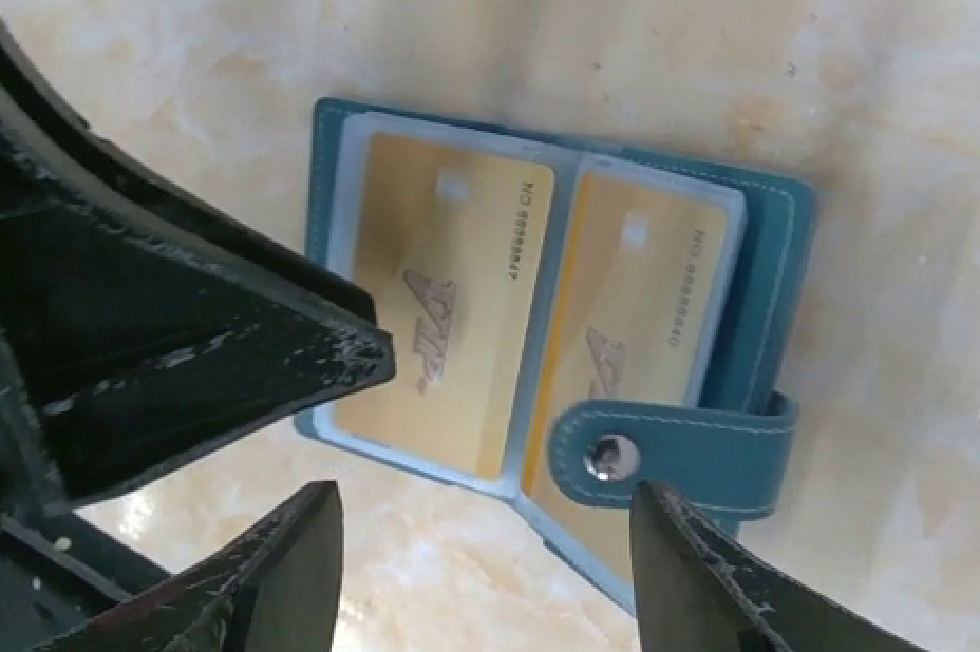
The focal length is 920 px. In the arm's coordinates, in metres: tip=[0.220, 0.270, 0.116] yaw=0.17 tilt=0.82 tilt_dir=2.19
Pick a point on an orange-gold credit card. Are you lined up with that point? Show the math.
Orange-gold credit card: at (455, 205)
Where the gripper would land if lowered straight down: (559, 452)
Offset right in the picture ≈ -0.052 m
Offset up in the picture ≈ 0.050 m
Picture right, in the arm's axes = (cos(yaw), sin(yaw)) = (cos(0.17), sin(0.17)) = (0.986, 0.169)
Picture up, in the arm's axes = (-sin(yaw), cos(yaw)) = (-0.169, 0.986)
Move = offset right · picture right + offset up · picture up = -0.052 · (0.986, 0.169) + 0.050 · (-0.169, 0.986) = (-0.060, 0.041) m
New position = tip + move = (0.220, 0.270) + (-0.060, 0.041) = (0.160, 0.311) m
Length of the move = √((-0.060)² + 0.041²) = 0.073 m
Lined up (within 0.02 m)? 0.073 ≥ 0.02, so no
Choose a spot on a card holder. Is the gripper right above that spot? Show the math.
Card holder: at (710, 448)
Where the gripper would land if lowered straight down: (559, 452)
Offset right in the picture ≈ 0.025 m
Offset up in the picture ≈ 0.000 m
Picture right, in the arm's axes = (cos(yaw), sin(yaw)) = (cos(0.17), sin(0.17)) = (0.986, 0.169)
Picture up, in the arm's axes = (-sin(yaw), cos(yaw)) = (-0.169, 0.986)
Move = offset right · picture right + offset up · picture up = 0.025 · (0.986, 0.169) + 0.000 · (-0.169, 0.986) = (0.025, 0.004) m
New position = tip + move = (0.220, 0.270) + (0.025, 0.004) = (0.245, 0.274) m
Length of the move = √(0.025² + 0.004²) = 0.025 m
Lined up (within 0.02 m)? 0.025 ≥ 0.02, so no
